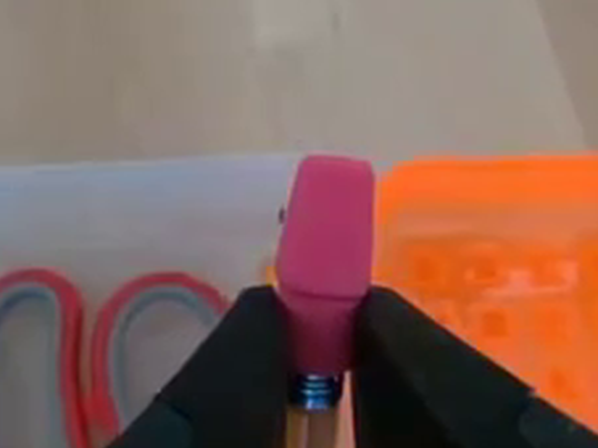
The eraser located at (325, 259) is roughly 1 cm across.
